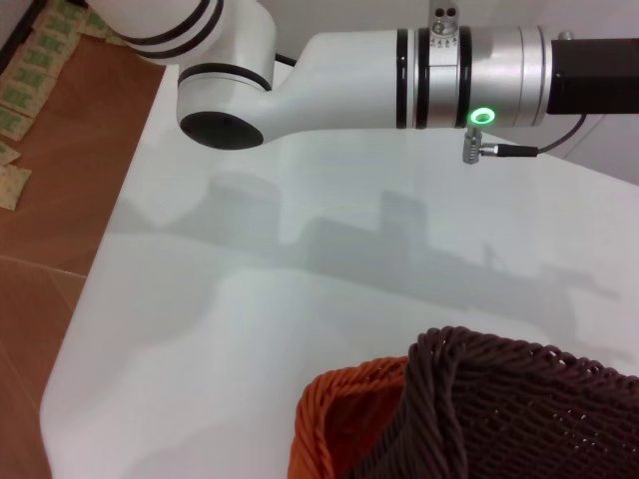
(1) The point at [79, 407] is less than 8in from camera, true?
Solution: nope
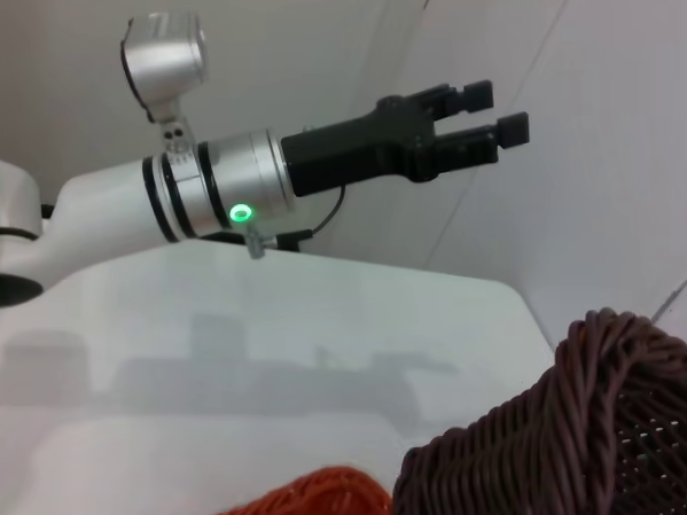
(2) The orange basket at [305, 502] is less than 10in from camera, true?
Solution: nope
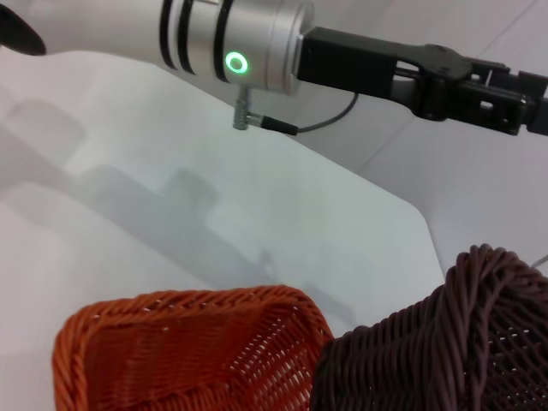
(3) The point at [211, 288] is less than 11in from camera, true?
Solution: nope
